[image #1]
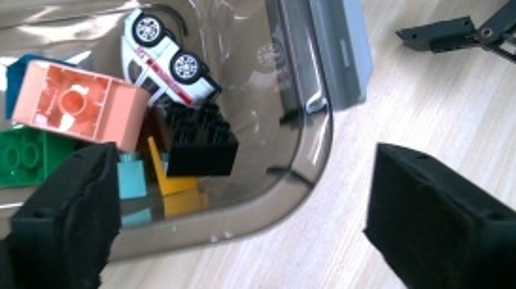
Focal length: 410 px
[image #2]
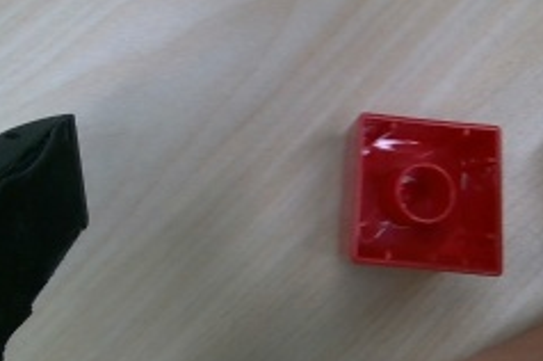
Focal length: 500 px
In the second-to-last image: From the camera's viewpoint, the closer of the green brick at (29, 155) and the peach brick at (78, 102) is the peach brick.
